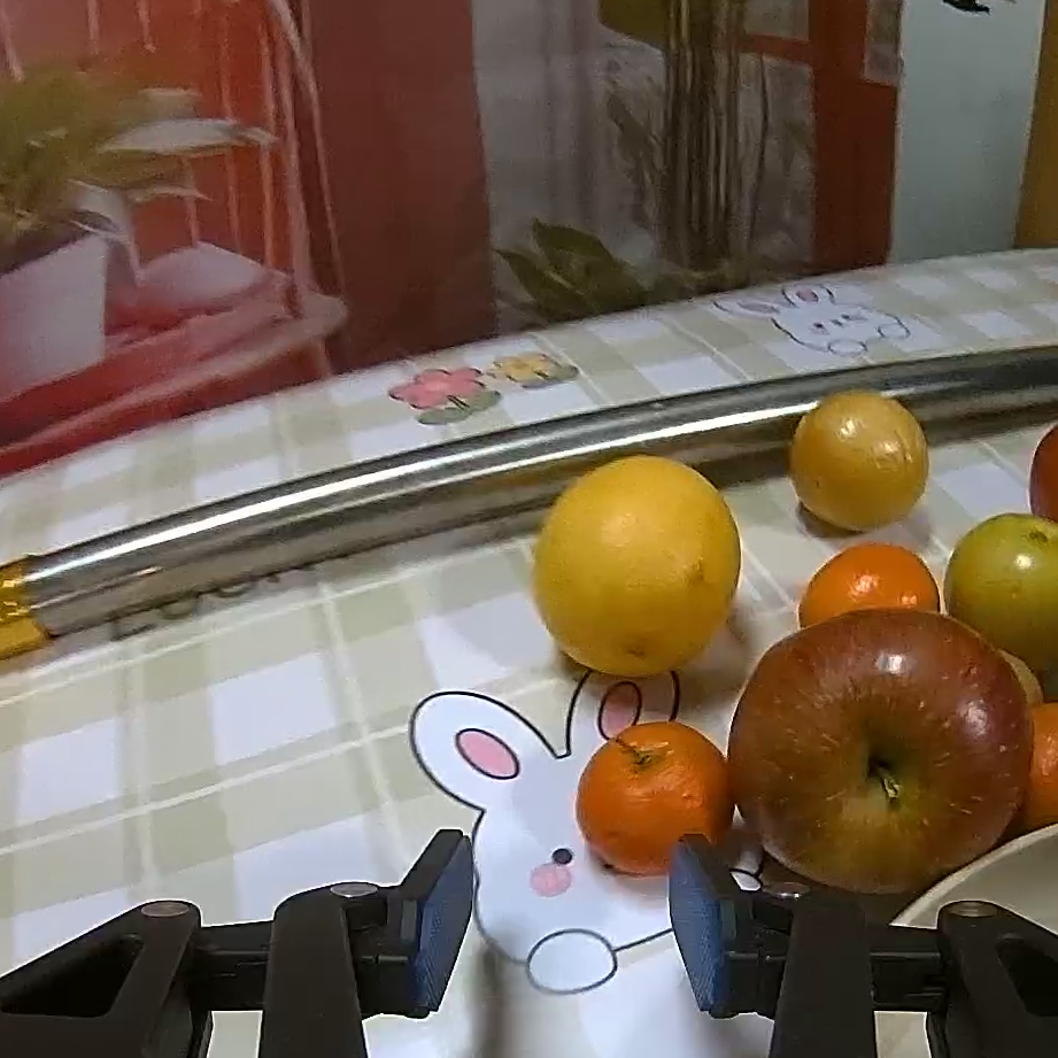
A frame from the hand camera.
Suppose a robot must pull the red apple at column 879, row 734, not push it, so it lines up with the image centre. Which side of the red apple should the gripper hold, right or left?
left
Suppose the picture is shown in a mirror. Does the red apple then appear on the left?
yes
